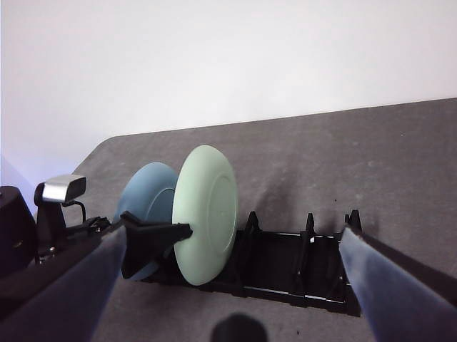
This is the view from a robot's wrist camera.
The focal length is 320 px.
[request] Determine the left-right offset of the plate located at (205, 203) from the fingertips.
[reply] 3.6 centimeters left.
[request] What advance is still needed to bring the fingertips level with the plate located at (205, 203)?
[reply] ~25.4 centimeters.
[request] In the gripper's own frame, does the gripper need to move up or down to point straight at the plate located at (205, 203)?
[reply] Down.
